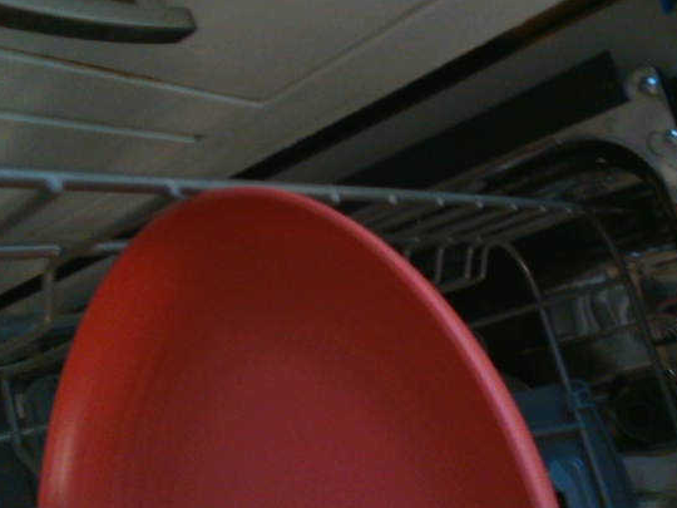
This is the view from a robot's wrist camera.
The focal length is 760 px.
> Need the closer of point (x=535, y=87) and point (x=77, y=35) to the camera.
Point (x=77, y=35).
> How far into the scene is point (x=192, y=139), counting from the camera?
Around 409 millimeters.
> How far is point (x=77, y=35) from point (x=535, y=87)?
Around 258 millimeters.
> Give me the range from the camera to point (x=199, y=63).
Around 322 millimeters.
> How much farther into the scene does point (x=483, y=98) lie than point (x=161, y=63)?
Around 117 millimeters.
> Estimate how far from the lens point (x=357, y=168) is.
Around 489 millimeters.
